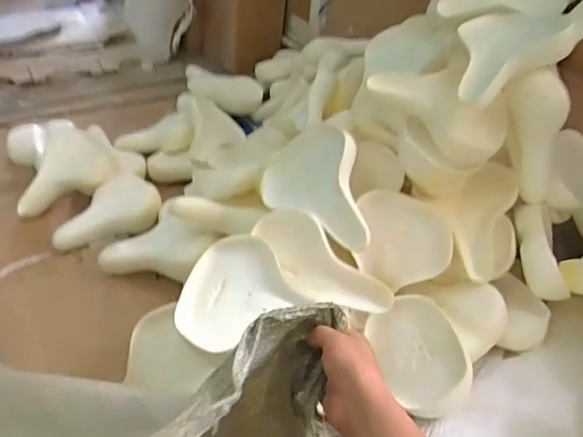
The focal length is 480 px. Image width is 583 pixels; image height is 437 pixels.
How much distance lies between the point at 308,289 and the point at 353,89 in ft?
1.765

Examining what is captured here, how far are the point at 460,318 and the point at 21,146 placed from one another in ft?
3.989

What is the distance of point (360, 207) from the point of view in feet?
2.720

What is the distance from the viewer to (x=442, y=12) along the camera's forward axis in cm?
92.5

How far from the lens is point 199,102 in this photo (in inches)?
52.26

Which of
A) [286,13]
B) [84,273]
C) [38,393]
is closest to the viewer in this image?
[38,393]

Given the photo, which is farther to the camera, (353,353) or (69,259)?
(69,259)

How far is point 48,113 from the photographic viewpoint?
5.231ft

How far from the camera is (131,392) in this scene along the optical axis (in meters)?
0.568

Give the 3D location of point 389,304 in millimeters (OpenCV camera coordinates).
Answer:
(154, 135, 760)

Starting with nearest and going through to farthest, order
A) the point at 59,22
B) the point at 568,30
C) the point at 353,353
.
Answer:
the point at 353,353 → the point at 568,30 → the point at 59,22

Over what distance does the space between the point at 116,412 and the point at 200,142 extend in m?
0.835

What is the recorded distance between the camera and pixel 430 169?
87.0 cm

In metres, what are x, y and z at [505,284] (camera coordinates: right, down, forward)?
(0.400, 0.123, 0.898)

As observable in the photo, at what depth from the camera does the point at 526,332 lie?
0.874m

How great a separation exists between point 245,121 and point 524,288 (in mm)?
1034

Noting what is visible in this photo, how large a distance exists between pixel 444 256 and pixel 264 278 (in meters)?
0.314

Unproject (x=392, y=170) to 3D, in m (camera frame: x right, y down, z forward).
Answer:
(0.183, -0.086, 0.870)

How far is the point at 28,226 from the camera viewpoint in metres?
1.162

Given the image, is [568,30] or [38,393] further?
[568,30]

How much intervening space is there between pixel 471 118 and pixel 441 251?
0.231 meters

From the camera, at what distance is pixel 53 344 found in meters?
0.928

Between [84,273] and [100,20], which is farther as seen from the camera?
[100,20]
